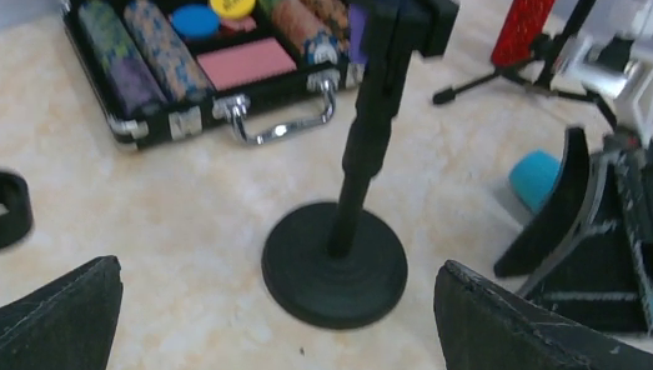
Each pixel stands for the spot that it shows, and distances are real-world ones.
Length of the straight line joining the spot at pixel (428, 206) and the spot at pixel (155, 293)? Tell me briefly.
Around 23.7 cm.
Which is at a greater distance from the camera, the spot at pixel (286, 65) or the spot at pixel (267, 274)? Tell me briefly.
That's the spot at pixel (286, 65).
The spot at pixel (95, 181) nearer to the lens than the spot at pixel (86, 21)? True or false?
true
Not the pixel distance, the real one: how far is the spot at pixel (95, 181) from the spot at pixel (86, 21)? Tell me briefly.
Somewhere around 18.4 cm.
Which of these is closer to the viewer: the spot at pixel (428, 206) or the spot at pixel (155, 293)? Tell me briefly.
That's the spot at pixel (155, 293).
What is the depth value of the spot at pixel (431, 250)? Tell me briefly.
Its depth is about 43.9 cm.
How far would I have to move to get from the spot at pixel (431, 250) to the spot at pixel (286, 65) in a straight line? Tell me briefly.
About 23.5 cm, straight-line.
